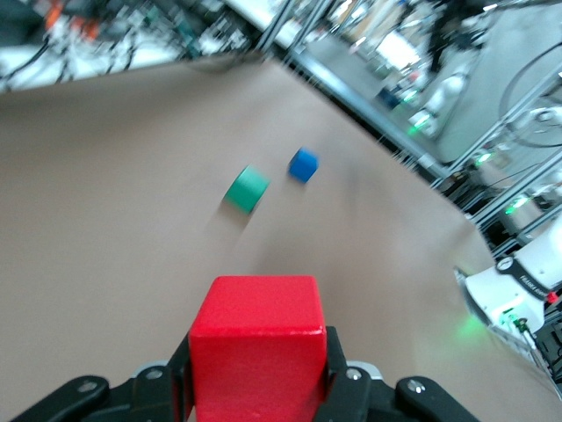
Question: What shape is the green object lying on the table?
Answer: A cylinder

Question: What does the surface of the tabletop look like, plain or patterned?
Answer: Plain and smooth

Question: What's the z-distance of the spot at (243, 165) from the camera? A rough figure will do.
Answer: Approx. 68 centimeters.

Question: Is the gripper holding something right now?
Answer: Yes, it is

